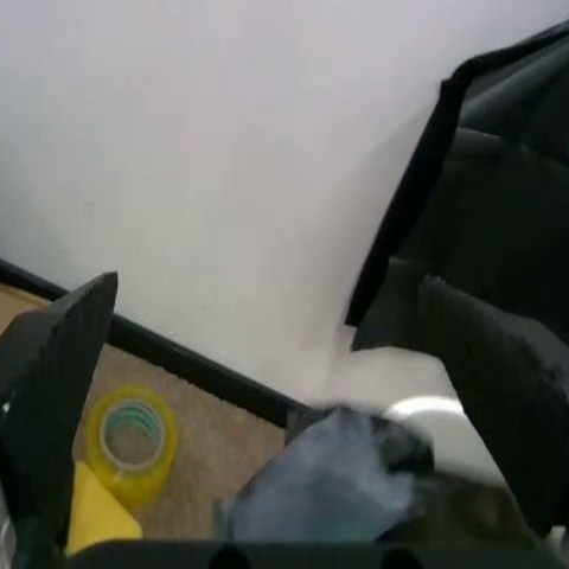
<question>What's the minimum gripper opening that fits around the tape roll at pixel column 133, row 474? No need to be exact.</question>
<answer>12 cm</answer>
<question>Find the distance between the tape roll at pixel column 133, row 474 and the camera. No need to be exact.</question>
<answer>50 cm</answer>
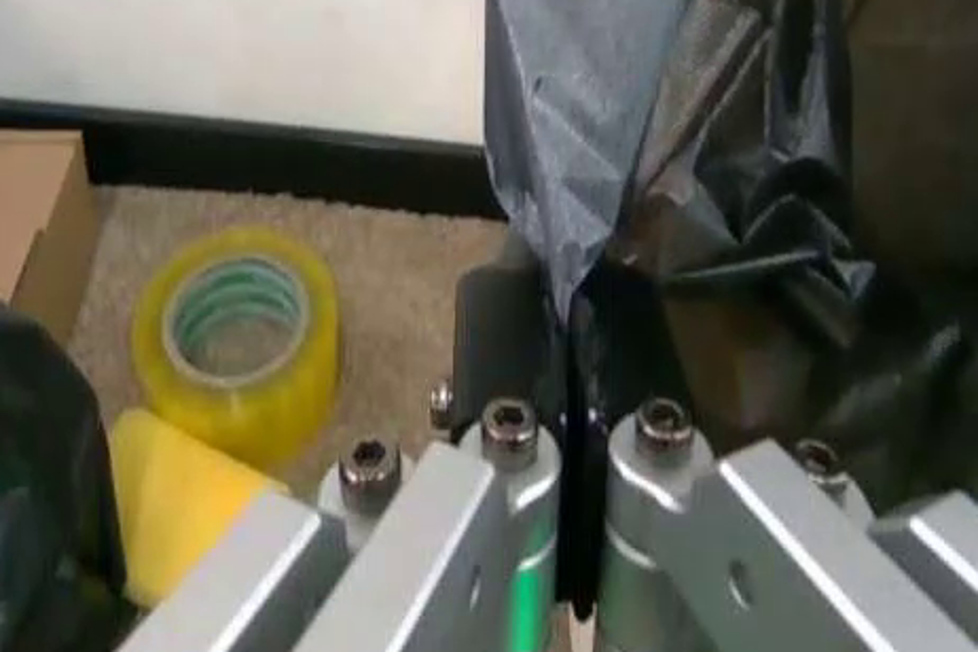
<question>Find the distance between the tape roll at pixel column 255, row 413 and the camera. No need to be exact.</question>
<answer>40 cm</answer>
